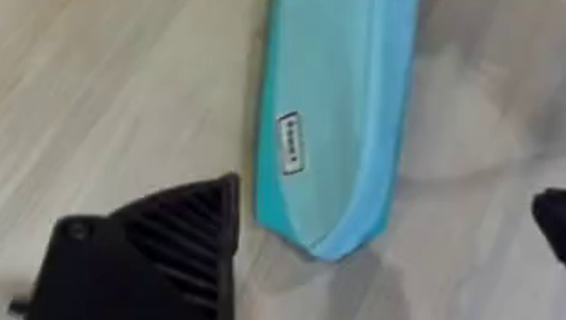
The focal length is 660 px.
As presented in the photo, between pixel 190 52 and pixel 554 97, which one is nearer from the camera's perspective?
pixel 190 52

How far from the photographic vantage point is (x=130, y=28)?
0.39 m

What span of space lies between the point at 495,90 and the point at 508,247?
0.333 ft

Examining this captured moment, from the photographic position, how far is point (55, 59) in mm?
371

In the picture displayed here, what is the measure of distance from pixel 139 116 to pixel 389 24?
0.486 feet

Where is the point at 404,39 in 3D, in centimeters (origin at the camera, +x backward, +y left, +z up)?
(-33.4, -6.0, 6.0)

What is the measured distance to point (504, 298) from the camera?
404 mm

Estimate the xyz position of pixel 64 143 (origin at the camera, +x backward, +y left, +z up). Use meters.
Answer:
(-0.361, 0.121, 0.009)

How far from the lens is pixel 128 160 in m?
0.37

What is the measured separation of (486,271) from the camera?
40.6 cm

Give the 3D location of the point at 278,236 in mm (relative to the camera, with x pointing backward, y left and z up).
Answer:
(-378, 3, -43)

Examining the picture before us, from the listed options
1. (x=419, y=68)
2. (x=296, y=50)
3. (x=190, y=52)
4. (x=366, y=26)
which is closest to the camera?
(x=366, y=26)

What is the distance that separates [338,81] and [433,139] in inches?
4.34

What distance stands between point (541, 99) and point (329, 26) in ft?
0.58

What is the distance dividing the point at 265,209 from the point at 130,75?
11.0 centimetres

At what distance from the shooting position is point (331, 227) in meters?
0.33

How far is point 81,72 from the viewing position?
373mm

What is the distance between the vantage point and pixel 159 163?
14.63 inches

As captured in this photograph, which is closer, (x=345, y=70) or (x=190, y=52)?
(x=345, y=70)

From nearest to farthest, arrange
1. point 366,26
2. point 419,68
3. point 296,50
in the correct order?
1. point 366,26
2. point 296,50
3. point 419,68

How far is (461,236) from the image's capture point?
1.336 ft

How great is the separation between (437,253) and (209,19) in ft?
0.64

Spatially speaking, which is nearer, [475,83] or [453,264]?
[453,264]
